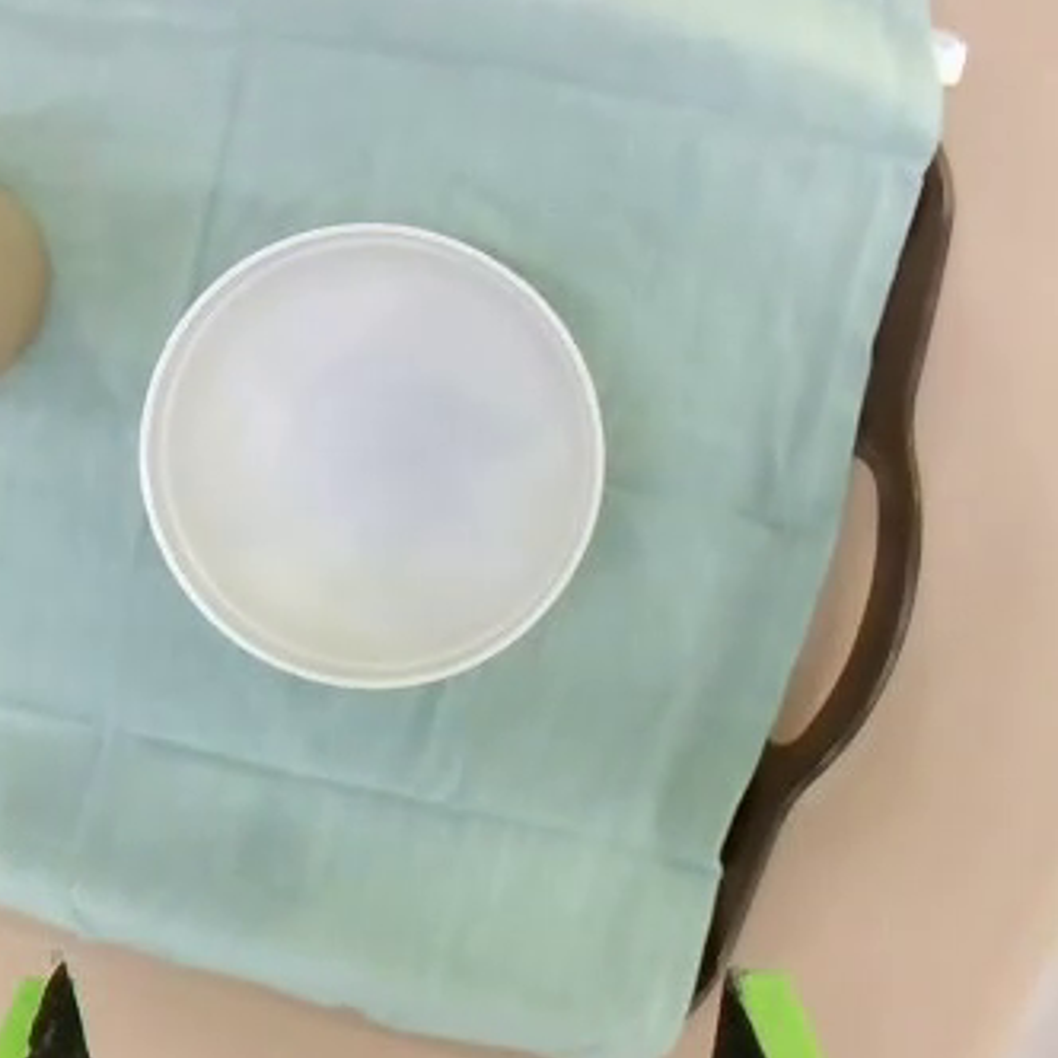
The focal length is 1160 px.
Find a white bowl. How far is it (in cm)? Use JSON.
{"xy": [371, 454], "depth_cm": 32.0}
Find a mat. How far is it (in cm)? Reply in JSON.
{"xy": [307, 811], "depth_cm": 35.8}
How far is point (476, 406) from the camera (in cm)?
31.3
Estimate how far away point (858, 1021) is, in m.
0.36
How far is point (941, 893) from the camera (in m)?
0.35
